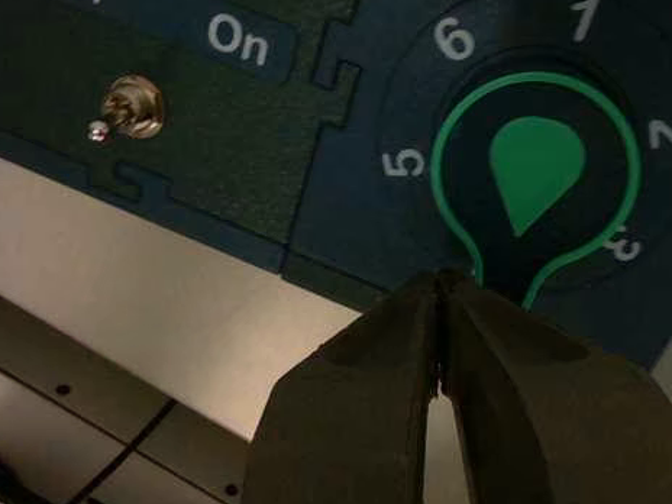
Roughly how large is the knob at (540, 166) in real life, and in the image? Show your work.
Physical size ≈ 4.1 cm
Endpoints: (455, 235), (615, 106)
Size in pixels = sqrt((615 - 455)^2 + (235 - 106)^2) = 206 px
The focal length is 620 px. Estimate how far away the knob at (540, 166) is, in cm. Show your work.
Depth = focal length * physical size / size in pixels = 620 * 4.1 / 206 = 12.3 cm
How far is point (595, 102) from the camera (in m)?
0.12
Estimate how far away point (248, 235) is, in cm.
16.9
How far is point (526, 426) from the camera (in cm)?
7.3
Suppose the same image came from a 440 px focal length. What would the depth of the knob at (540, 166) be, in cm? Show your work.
Depth = focal length * physical size / size in pixels = 440 * 4.1 / 206 = 8.8 cm
